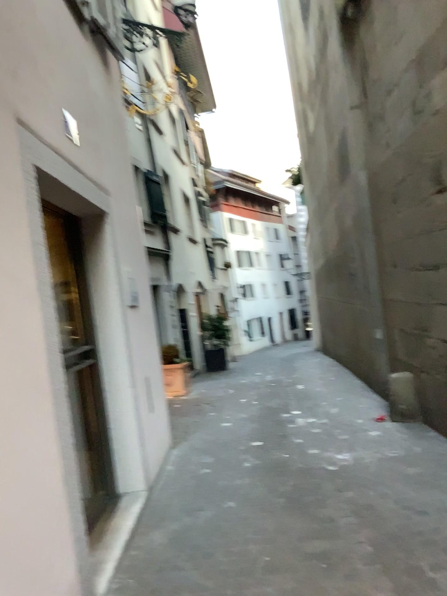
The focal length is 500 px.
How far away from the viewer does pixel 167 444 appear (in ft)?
15.2

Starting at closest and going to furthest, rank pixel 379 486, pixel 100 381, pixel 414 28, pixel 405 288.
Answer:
pixel 379 486, pixel 100 381, pixel 414 28, pixel 405 288

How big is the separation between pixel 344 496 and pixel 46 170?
8.83ft

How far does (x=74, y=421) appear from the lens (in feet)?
11.1

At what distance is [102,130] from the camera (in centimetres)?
382

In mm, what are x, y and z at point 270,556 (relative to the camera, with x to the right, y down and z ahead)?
(250, 1389, 2605)

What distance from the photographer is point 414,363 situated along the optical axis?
4.63 metres

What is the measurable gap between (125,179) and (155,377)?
1801 mm

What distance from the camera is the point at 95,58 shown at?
389 cm

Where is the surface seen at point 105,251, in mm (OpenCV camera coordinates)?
(-861, -293, 3633)

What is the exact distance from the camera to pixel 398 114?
4.57 metres

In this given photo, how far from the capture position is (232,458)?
4.33 meters

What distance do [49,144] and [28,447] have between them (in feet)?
4.92

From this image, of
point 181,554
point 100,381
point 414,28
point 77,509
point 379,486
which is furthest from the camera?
point 414,28

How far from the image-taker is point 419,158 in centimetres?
417

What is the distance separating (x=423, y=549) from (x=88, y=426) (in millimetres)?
2284

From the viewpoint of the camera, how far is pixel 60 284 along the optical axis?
3.52 meters

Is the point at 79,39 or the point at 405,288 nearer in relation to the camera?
the point at 79,39

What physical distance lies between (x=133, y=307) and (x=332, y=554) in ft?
7.58

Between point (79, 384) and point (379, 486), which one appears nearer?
point (379, 486)

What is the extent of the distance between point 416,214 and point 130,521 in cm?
330

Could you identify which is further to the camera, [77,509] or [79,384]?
[79,384]

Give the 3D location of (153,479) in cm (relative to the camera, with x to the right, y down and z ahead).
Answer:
(-54, 149, 393)
